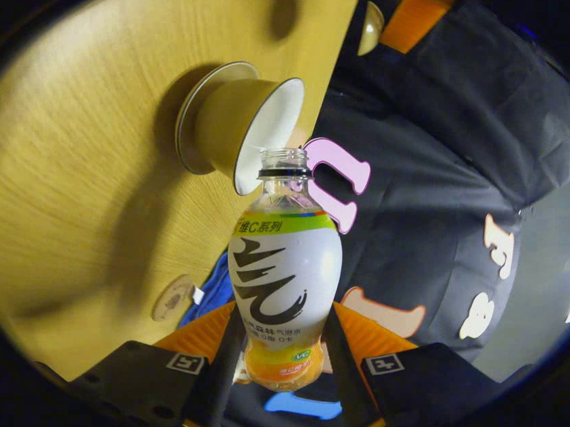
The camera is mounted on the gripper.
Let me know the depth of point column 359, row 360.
That's 2.5 inches.

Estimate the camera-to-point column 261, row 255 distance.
The depth is 3.1 inches.

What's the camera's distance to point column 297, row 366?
About 3.6 inches.

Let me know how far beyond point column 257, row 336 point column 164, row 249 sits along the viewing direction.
It's 3.2 inches deeper.

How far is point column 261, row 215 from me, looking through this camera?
Point column 261, row 215 sits about 3.3 inches away.

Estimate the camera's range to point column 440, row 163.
It's about 22.6 inches away.

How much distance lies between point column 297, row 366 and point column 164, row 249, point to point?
Around 5.9 inches.

